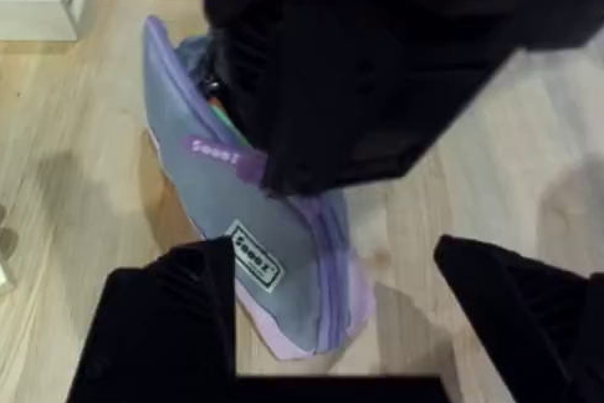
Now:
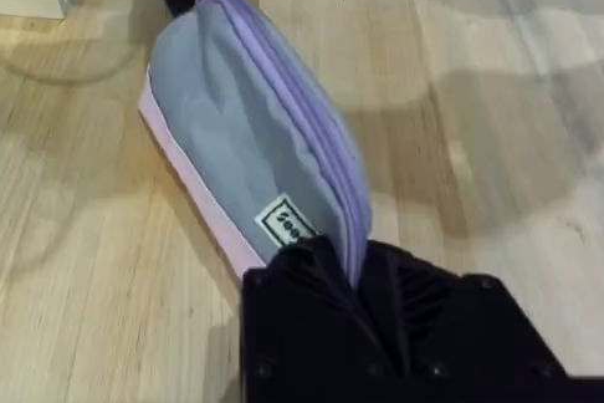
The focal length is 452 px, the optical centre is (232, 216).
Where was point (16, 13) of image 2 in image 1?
[35, 38]
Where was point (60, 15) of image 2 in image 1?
[74, 37]
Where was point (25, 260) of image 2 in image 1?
[56, 263]
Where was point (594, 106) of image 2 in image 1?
[586, 87]
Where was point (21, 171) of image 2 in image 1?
[49, 184]
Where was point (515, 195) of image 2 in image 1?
[500, 182]
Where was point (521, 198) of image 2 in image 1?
[506, 184]
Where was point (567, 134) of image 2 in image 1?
[556, 118]
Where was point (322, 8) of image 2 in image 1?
hidden
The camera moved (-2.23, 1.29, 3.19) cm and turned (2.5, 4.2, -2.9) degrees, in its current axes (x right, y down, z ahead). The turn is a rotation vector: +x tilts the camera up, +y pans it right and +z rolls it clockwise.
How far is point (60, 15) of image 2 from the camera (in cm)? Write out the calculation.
In image 1: (74, 37)
Lens distortion: small
With the camera's turn undone = (74, 37) rotated by (-2.5, -4.2, 2.9) degrees = (48, 46)
Parallax in y = 46 - 15 = 31 px
Pixels from centre = 46 - 216 = -170 px
Depth = (focal length * move down - pixels from centre * move ahead) / parallax = (452 * 1.29 - (-170) * 3.19) / 31 = (583.08 - (-542.3)) / 31 = 1125.38 / 31 = 36.3 cm
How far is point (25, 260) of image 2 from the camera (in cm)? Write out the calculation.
In image 1: (56, 263)
Lens distortion: small
With the camera's turn undone = (56, 263) rotated by (-2.5, -4.2, 2.9) degrees = (13, 275)
Parallax in y = 275 - 260 = 15 px
Pixels from centre = 275 - 216 = 59 px
Depth = (focal length * move down - pixels from centre * move ahead) / parallax = (452 * 1.29 - 59 * 3.19) / 15 = (583.08 - 188.21) / 15 = 394.87 / 15 = 26.3 cm
